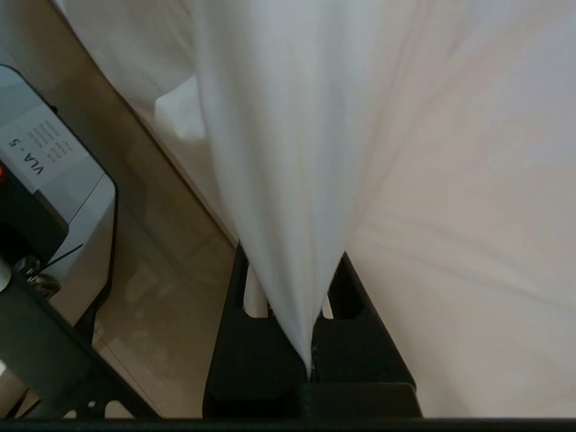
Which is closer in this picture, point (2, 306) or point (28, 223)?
point (2, 306)

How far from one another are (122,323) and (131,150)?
376 mm

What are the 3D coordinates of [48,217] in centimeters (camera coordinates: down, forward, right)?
(0.2, 57.9, -37.8)

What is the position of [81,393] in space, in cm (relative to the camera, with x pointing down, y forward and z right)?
(13.0, 26.9, -15.1)

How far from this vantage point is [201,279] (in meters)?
0.856

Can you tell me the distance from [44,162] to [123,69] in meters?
0.245

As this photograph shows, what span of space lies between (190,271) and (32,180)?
0.371 m

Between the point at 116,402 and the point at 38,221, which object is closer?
the point at 116,402

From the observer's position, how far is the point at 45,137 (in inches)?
24.43

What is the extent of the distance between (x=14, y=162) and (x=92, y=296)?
249 mm

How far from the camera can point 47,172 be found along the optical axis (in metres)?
0.607

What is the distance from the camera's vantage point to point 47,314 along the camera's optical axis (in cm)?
26.9

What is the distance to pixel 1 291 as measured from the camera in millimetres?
263

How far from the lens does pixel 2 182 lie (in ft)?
1.843

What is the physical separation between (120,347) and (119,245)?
8.51 inches

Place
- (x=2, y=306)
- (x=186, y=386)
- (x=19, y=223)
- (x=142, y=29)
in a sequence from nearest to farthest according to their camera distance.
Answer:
1. (x=2, y=306)
2. (x=142, y=29)
3. (x=19, y=223)
4. (x=186, y=386)

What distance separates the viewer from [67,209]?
0.604m

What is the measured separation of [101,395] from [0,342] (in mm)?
81

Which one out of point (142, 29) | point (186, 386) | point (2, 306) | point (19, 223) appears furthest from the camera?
point (186, 386)

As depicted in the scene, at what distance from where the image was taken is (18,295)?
0.872 ft

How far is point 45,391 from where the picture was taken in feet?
0.860

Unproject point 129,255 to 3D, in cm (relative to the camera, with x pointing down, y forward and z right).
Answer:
(8.5, 81.7, -34.6)

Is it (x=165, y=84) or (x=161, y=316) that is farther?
(x=161, y=316)
